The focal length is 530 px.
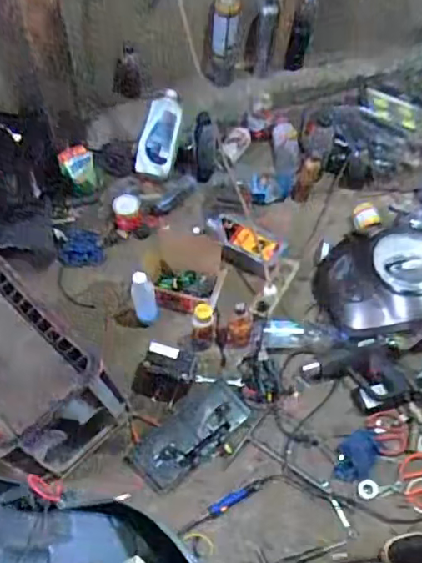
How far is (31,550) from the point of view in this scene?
1.380 ft

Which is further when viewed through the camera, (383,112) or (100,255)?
(383,112)

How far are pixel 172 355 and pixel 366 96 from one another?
110.2 cm

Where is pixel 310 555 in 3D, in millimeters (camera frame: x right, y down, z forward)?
(214, 589, 1048)

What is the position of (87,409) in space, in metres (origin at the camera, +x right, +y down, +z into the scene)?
(-0.250, 0.262, 1.045)

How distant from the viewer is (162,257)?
1.500 meters

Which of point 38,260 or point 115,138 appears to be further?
point 115,138

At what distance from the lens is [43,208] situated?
1552 mm

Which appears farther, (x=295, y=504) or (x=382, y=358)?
(x=382, y=358)

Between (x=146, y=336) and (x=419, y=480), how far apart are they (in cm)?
73.9

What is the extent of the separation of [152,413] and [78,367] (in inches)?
10.87

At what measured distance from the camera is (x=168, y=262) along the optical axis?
151.6 centimetres

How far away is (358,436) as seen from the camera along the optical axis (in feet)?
3.902

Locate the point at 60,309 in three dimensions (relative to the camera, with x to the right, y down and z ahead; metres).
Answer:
(-0.377, 0.079, 1.350)

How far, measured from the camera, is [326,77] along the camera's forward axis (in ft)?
5.709

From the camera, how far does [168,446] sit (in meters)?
1.181

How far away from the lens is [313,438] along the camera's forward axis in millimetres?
1205

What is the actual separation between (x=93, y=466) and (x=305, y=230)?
91.5cm

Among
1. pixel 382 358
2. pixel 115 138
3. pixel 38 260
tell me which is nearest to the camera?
pixel 382 358

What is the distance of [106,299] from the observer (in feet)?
4.620

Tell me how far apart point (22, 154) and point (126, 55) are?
38.9 cm

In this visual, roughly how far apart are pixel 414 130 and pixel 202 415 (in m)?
1.081

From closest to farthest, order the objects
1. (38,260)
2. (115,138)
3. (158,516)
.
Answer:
(158,516)
(38,260)
(115,138)
